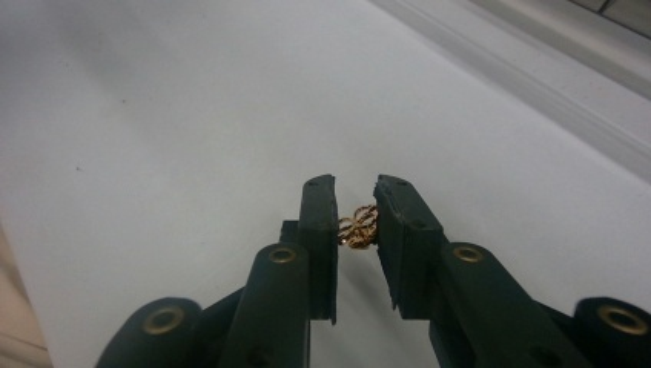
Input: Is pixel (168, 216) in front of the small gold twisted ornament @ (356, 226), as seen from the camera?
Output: nope
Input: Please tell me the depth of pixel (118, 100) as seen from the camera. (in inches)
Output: Depth: 7.0 inches.
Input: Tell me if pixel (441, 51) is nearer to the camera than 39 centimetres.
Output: yep
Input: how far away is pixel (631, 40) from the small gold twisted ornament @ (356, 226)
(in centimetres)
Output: It comes to 18.1 centimetres.
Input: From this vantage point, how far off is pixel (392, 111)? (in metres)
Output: About 0.159 metres from the camera.
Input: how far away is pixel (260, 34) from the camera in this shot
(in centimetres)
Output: That's 19.1 centimetres.
